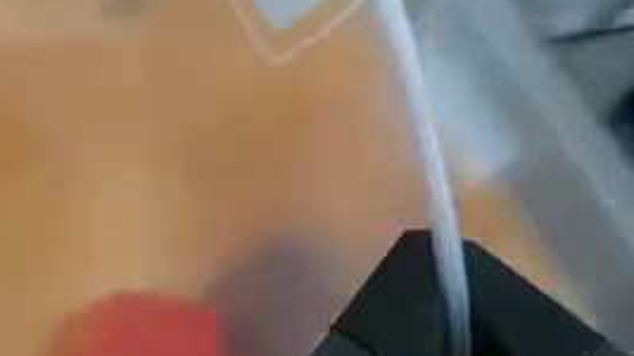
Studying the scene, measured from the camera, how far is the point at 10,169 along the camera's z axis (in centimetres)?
26.7

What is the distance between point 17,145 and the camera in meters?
0.263

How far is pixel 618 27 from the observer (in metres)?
2.452

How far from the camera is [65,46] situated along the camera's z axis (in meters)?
0.250

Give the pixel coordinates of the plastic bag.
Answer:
(392, 157)
